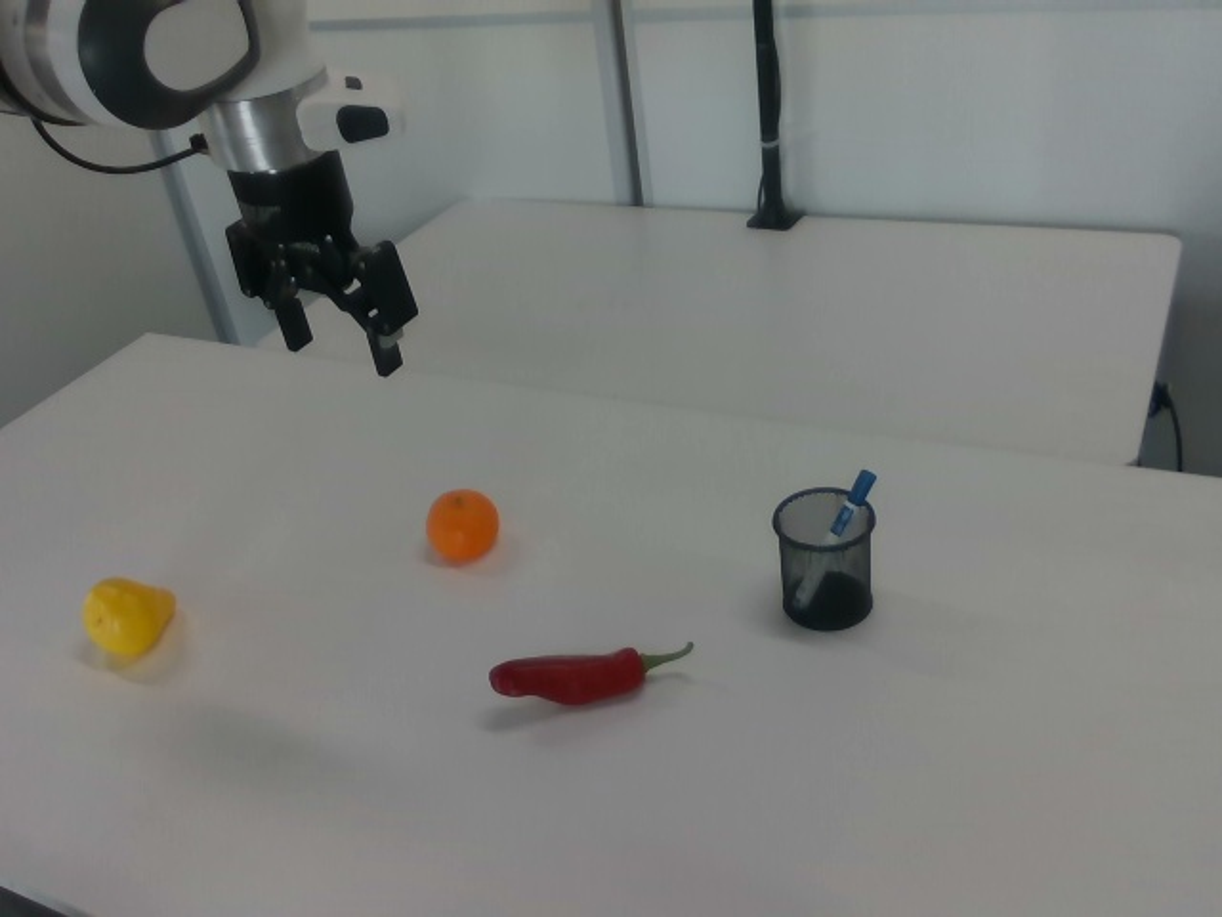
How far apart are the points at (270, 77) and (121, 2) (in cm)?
11.4
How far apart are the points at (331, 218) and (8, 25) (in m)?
0.219
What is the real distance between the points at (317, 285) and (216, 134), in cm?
12.5
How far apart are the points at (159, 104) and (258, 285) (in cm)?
24.2
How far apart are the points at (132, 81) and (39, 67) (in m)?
0.056
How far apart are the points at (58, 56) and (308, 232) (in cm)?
19.5
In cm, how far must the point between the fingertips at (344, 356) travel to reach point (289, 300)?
5.9
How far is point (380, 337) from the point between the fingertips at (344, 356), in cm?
6.3
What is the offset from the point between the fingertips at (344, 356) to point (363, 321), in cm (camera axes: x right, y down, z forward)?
2.7, -1.9, -5.9
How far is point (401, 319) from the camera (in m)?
0.817
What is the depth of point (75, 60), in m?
0.615
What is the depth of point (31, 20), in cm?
62.5
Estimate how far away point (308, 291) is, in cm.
84.0
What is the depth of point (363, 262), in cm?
78.4
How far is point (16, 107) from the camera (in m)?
0.684
